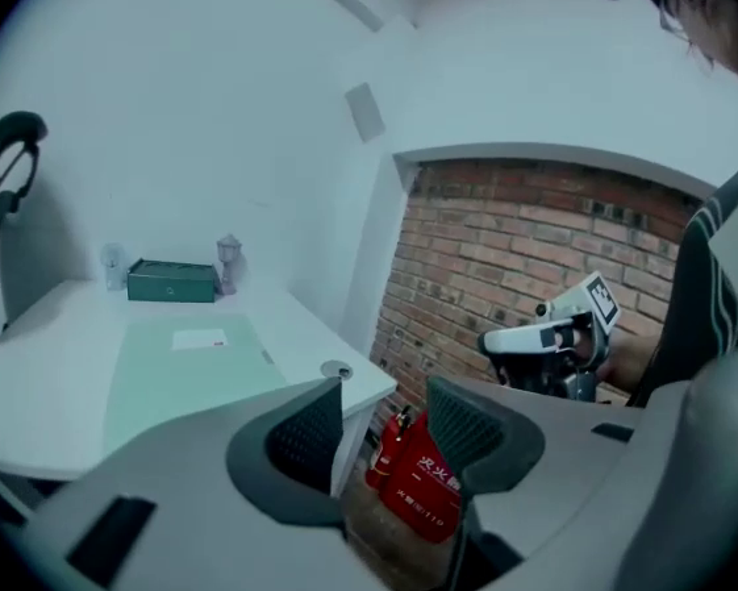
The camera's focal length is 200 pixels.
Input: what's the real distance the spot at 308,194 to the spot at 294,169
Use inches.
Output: 4.3 inches or so.
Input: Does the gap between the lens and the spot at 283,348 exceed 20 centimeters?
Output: Yes.
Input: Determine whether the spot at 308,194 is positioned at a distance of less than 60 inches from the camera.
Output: Yes.
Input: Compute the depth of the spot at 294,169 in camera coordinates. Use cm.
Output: I'd say 62.8 centimeters.
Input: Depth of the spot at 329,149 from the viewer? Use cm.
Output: About 68.0 centimeters from the camera.
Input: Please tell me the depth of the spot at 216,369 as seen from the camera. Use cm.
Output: Around 28.8 centimeters.
